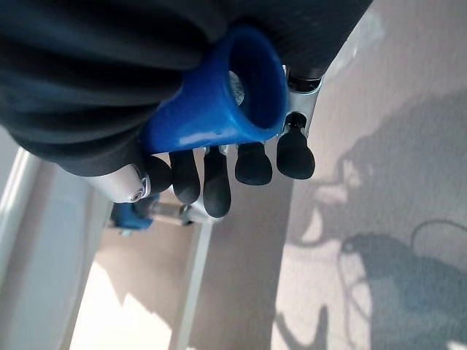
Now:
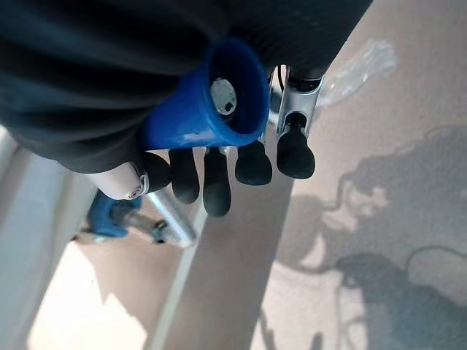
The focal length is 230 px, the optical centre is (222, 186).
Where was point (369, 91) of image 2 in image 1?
[358, 69]
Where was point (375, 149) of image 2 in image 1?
[370, 124]
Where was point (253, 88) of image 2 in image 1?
moved
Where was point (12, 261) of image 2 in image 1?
[49, 257]
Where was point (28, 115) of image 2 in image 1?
on the gripper
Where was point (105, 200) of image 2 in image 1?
hidden
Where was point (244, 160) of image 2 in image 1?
on the gripper
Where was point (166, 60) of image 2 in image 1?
on the gripper
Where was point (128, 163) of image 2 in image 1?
on the gripper
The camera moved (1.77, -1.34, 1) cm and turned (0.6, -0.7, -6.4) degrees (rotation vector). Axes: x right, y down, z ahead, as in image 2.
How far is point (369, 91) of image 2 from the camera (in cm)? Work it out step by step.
In image 1: (358, 69)
Lens distortion: small
Corrected for the turn = (358, 69) rotated by (-0.6, 0.7, 6.4) degrees = (373, 87)
Parallax in x = 373 - 369 = 4 px, too small to triangulate
Depth ≈ 52.7 cm
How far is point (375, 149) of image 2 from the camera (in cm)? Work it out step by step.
In image 1: (370, 124)
Lens distortion: small
Corrected for the turn = (370, 124) rotated by (-0.6, 0.7, 6.4) degrees = (380, 143)
Parallax in y = 143 - 149 = -6 px, too small to triangulate
Depth ≈ 48.3 cm
